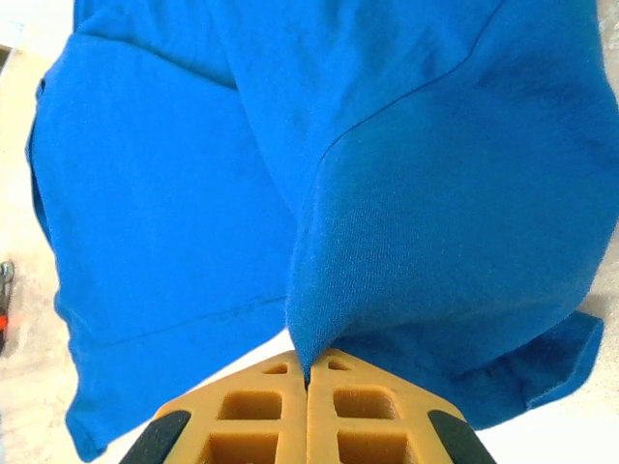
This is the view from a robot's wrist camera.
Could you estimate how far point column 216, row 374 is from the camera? 0.293 meters, roughly.
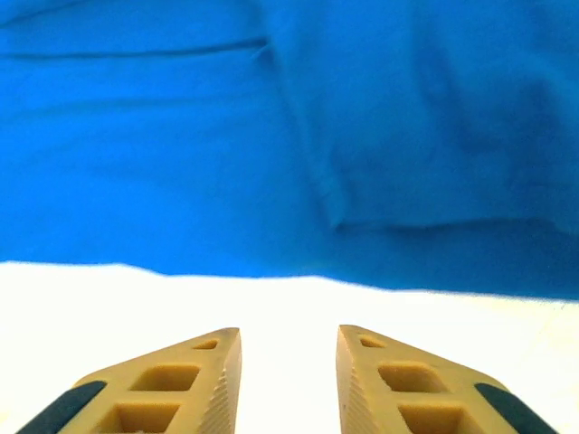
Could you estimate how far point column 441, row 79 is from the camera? 0.133 meters, roughly.
